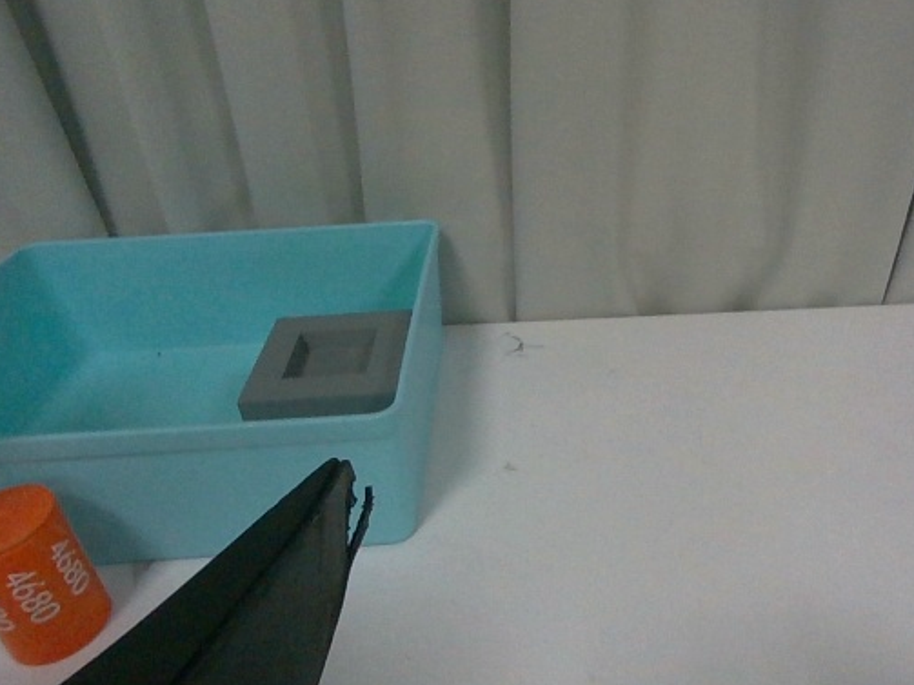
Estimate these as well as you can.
The arm's lateral step to align the jaws with the orange cylinder is 0.253 m to the left.
With respect to the gripper tips, the lateral displacement of the square-recessed gray cube is 0.153 m to the left.
In the wrist view, the vertical jog that puts the tool tip in line with the orange cylinder is 0.222 m down.
